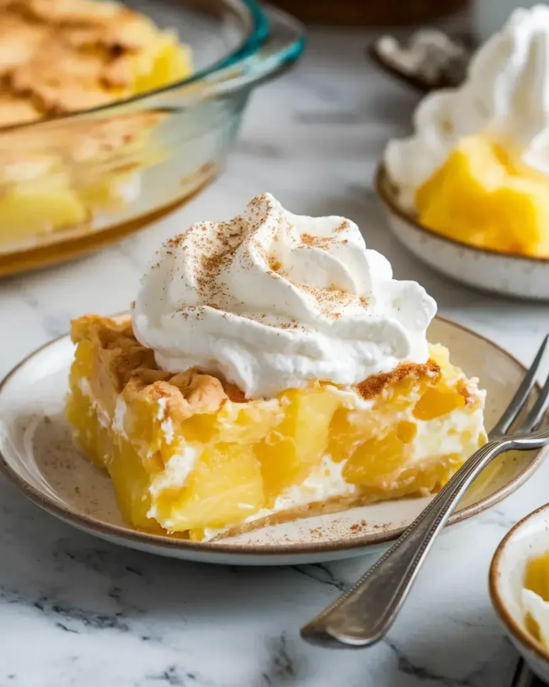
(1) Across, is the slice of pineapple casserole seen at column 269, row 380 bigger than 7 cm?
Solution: Yes
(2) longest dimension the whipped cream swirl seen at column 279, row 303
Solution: About 8.8 cm
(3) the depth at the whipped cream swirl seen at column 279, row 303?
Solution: About 46.4 cm
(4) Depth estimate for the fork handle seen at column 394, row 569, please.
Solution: About 40.4 cm
